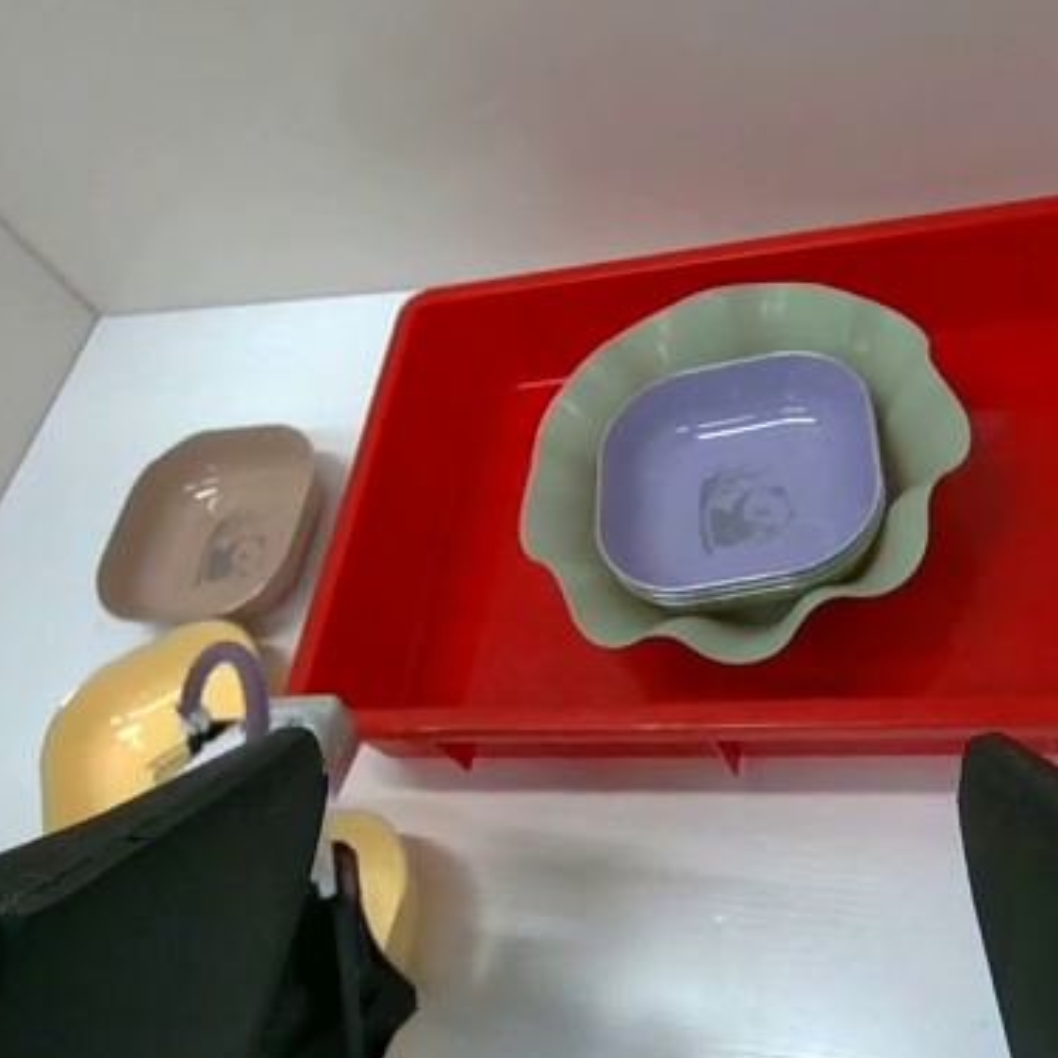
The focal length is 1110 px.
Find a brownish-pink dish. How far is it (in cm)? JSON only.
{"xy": [216, 521], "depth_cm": 73.3}
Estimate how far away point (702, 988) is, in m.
0.494
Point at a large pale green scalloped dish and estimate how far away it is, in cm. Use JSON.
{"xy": [756, 318], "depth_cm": 60.1}
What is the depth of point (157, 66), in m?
0.660
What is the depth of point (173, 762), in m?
0.643
